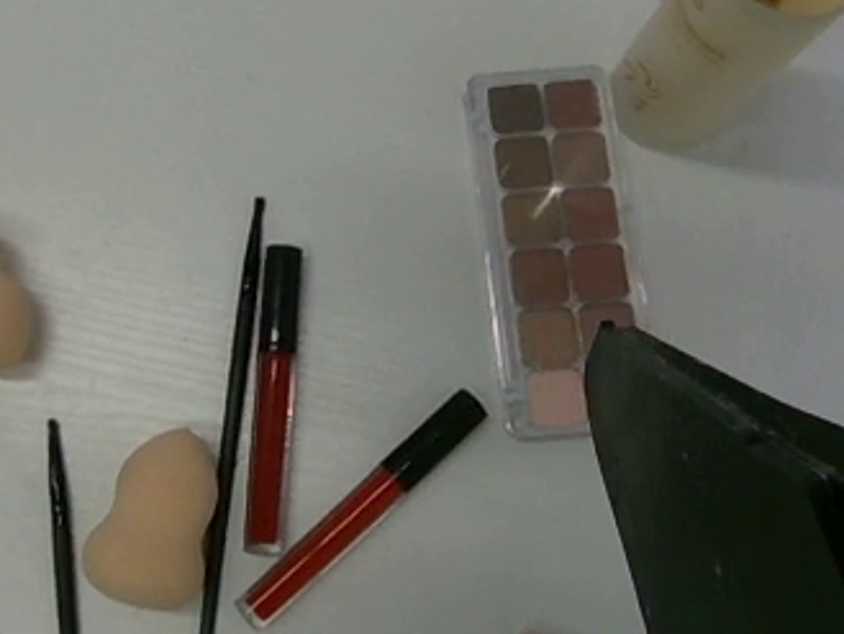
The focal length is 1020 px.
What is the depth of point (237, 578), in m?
0.331
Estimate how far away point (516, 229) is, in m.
0.357
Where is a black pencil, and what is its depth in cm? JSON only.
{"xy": [250, 257], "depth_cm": 35.8}
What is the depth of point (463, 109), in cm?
37.2
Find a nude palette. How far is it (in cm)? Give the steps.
Pixel: (563, 283)
Edge pixels: (540, 72), (581, 431)
Size in pixels = sqrt((581 - 540)**2 + (431 - 72)**2) = 361 px
Physical size ~ 12.9 cm
Distance from the camera = focal length * physical size / size in pixels = 1020 * 12.9 / 361 = 36.4 cm
